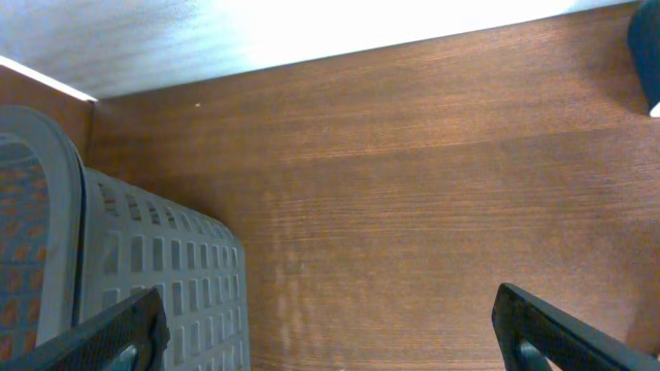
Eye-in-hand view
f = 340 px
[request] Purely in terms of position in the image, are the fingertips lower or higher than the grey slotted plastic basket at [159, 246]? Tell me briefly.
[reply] In the image, the fingertips appear lower than the grey slotted plastic basket at [159, 246].
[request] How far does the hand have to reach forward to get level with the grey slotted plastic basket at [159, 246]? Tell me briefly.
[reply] Roughly 0.161 m ahead of the tips.
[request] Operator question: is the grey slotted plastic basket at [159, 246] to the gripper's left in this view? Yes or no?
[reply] yes
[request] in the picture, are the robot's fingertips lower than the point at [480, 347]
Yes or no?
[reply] No.
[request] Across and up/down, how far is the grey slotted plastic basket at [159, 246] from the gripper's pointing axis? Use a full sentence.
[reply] It's 0.146 m to the left and 0.099 m down in the gripper's frame.
